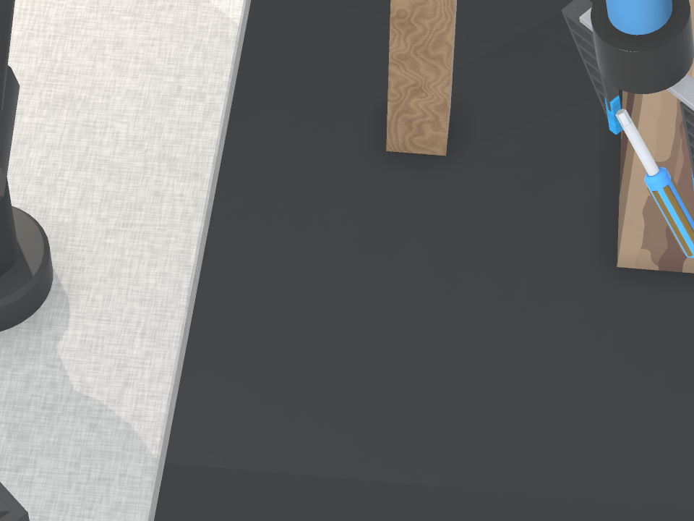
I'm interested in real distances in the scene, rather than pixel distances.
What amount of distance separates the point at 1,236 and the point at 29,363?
0.10m

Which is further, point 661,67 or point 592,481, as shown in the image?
point 592,481

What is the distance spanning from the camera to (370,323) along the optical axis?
9.067 feet

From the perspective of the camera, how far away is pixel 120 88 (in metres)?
1.84

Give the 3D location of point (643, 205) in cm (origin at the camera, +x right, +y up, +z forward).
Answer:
(35.7, 6.7, 272.8)

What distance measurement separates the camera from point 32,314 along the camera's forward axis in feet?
5.51

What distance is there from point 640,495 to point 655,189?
1043 mm

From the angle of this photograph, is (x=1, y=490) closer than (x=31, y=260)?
Yes

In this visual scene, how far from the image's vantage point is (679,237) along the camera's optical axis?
64.44 inches

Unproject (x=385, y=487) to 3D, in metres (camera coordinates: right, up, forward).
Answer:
(0.045, -0.261, 2.608)

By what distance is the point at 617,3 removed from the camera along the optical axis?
1.42m

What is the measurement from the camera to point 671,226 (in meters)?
1.63

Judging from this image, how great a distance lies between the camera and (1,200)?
161.4 centimetres

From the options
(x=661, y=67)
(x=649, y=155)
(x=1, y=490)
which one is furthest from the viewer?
(x=649, y=155)

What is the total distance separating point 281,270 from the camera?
9.242ft

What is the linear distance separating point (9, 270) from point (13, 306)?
28 millimetres

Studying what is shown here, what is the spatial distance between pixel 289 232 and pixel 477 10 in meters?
0.48
